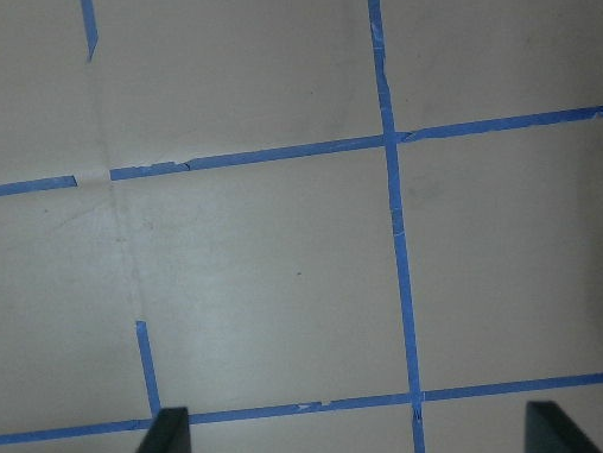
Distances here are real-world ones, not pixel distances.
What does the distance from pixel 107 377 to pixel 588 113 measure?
19.53 inches

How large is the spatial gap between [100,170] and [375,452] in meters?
0.366

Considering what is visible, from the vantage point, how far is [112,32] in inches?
18.78

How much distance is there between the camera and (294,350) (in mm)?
516

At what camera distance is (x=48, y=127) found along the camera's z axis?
494 millimetres

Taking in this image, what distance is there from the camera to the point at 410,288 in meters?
0.499

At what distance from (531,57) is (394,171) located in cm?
14.8

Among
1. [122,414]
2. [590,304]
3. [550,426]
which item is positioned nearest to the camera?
[550,426]

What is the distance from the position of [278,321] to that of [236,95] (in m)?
0.207

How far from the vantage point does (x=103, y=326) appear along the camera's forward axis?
0.523 m

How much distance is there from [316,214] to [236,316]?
0.396 ft

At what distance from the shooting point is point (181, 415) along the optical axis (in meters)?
0.140

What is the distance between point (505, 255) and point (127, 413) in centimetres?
38.3

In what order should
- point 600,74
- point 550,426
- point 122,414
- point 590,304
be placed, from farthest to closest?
point 122,414
point 590,304
point 600,74
point 550,426

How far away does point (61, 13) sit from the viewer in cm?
47.7

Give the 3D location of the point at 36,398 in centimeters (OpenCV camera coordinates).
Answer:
(-25.6, 16.6, 53.9)

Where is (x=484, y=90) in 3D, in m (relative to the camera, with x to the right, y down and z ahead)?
(0.157, -0.116, 0.466)

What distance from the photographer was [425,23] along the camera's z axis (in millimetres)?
460

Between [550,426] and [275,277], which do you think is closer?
[550,426]

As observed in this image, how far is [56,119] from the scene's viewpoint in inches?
19.39

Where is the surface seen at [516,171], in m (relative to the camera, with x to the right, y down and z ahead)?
(0.188, -0.048, 0.476)

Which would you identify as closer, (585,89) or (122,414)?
(585,89)
